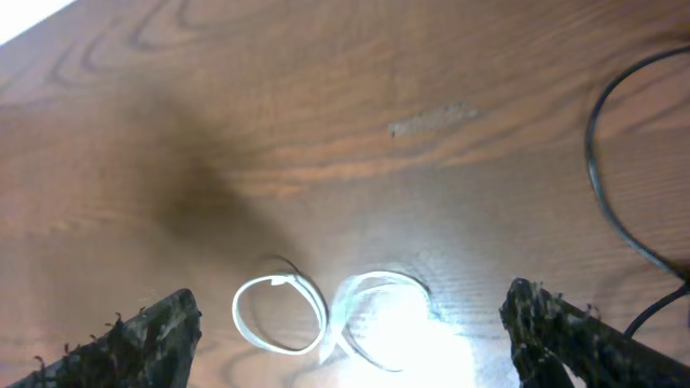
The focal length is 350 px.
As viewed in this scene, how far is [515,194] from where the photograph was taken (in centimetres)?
30.6

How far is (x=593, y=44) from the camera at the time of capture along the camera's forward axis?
0.912 feet

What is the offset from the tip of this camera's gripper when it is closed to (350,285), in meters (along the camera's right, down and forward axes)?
(0.010, 0.064, 0.279)

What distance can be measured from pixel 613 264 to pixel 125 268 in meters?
0.597

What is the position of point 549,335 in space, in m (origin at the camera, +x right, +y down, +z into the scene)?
(0.042, 0.029, 0.070)

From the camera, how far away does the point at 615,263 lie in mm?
278

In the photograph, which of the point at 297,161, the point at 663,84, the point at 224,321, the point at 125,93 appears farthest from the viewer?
the point at 125,93

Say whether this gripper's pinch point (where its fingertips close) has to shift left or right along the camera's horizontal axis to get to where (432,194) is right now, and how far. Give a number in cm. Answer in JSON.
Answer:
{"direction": "right", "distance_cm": 8.7}

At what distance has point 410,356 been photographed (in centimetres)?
35.1

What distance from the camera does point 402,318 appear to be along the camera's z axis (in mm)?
353

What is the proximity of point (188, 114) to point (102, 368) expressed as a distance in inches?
17.49

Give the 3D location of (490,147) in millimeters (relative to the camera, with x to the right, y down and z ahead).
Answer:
(133, -41, 313)

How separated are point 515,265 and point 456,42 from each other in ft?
0.685

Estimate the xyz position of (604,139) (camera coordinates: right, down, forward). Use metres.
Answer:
(0.211, -0.043, 0.278)

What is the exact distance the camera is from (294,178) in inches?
15.60

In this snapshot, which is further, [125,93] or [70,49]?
[70,49]

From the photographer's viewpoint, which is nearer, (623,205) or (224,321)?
(623,205)

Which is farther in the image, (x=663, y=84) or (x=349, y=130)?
(x=349, y=130)

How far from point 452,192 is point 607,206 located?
0.121 meters

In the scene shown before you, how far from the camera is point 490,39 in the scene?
1.012 ft

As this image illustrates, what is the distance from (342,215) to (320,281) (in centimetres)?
8.0

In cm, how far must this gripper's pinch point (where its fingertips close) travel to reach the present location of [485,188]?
25.9

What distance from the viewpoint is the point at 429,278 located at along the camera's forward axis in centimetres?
34.0

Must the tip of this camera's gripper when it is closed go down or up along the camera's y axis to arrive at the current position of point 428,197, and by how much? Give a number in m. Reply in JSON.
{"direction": "up", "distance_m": 0.030}

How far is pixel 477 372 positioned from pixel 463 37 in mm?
311

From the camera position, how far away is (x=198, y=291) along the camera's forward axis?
463mm

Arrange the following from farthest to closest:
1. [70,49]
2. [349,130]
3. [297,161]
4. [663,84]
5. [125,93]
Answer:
[70,49], [125,93], [297,161], [349,130], [663,84]
